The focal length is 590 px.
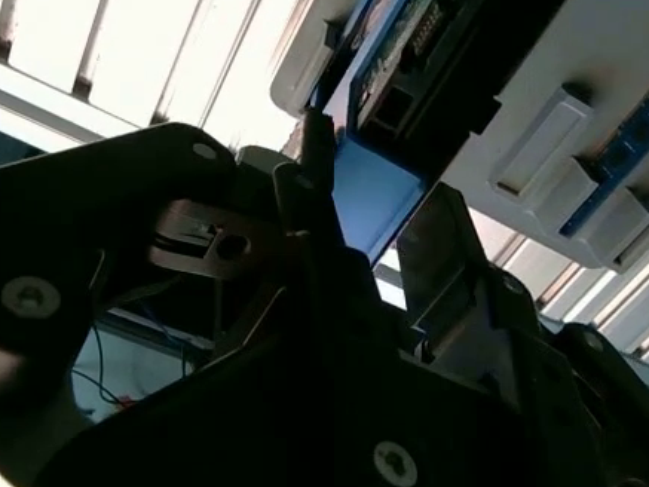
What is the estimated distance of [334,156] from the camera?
131mm

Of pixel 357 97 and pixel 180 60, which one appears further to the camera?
pixel 180 60

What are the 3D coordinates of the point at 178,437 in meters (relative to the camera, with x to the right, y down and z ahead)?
(-0.016, 0.021, 0.064)

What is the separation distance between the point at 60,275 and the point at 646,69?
27.0 cm

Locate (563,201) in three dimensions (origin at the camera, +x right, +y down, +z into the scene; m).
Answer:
(0.116, -0.021, 0.282)

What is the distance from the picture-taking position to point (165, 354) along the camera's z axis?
132.4cm

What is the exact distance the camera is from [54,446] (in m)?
0.065

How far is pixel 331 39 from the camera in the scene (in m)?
0.251

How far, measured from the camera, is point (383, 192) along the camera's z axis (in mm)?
132

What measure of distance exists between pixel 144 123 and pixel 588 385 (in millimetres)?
247

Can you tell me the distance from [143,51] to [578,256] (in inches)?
9.76

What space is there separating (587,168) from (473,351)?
20.7cm

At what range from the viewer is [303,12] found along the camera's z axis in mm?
259

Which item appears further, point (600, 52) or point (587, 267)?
point (587, 267)

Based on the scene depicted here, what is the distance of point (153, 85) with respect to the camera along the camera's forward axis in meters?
0.282

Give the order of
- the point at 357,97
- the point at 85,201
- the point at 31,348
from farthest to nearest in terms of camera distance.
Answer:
the point at 357,97 > the point at 85,201 > the point at 31,348

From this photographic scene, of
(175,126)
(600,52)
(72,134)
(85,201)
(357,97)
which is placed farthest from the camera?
(72,134)

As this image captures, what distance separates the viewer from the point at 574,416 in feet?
0.270

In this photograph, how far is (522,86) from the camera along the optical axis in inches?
10.40

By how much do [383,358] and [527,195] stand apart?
0.236 metres

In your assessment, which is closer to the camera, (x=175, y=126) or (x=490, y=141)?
(x=175, y=126)

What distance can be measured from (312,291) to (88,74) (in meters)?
0.243

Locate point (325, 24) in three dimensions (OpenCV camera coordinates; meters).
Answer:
(0.001, -0.095, 0.252)
